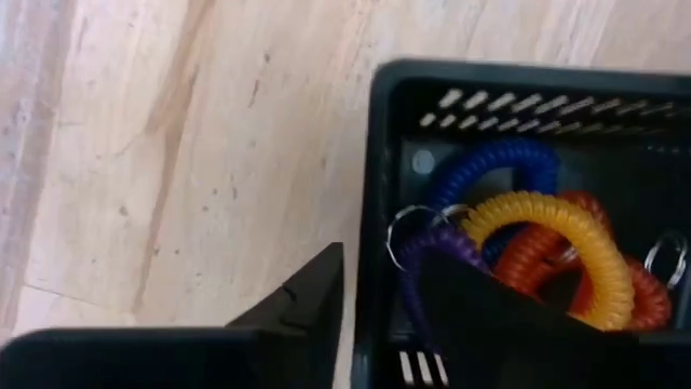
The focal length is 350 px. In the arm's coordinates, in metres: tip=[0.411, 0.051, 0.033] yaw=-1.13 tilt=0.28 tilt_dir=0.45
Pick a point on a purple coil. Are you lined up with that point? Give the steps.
Purple coil: at (443, 238)
Spot straight below the gripper: (381, 255)
Gap right in the image ≈ 0.020 m
Gap up in the image ≈ 0.004 m
Image right, in the arm's axes = (cos(yaw), sin(yaw)) = (cos(-1.13), sin(-1.13)) = (0.427, -0.904)
Image up, in the arm's axes = (-sin(yaw), cos(yaw)) = (0.904, 0.427)
Move = gap right × image right + gap up × image up = 0.020 × (0.427, -0.904) + 0.004 × (0.904, 0.427) = (0.012, -0.016) m
Goal = tip + move = (0.411, 0.051) + (0.012, -0.016) = (0.423, 0.035) m
Length of the move = √(0.012² + (-0.016)²) = 0.02000 m
Lined up (within 0.02 m)? 0.02000 ≥ 0.02, so no
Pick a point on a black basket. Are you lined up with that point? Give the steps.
Black basket: at (610, 118)
Spot straight below the gripper: (381, 255)
Gap right in the image ≈ 0.063 m
Gap up in the image ≈ 0.041 m
Image right, in the arm's axes = (cos(yaw), sin(yaw)) = (cos(-1.13), sin(-1.13)) = (0.427, -0.904)
Image up, in the arm's axes = (-sin(yaw), cos(yaw)) = (0.904, 0.427)
Move = gap right × image right + gap up × image up = 0.063 × (0.427, -0.904) + 0.041 × (0.904, 0.427) = (0.064, -0.039) m
Goal = tip + move = (0.411, 0.051) + (0.064, -0.039) = (0.475, 0.012) m
Length of the move = √(0.064² + (-0.039)²) = 0.075 m
Lined up (within 0.02 m)? 0.075 ≥ 0.02, so no
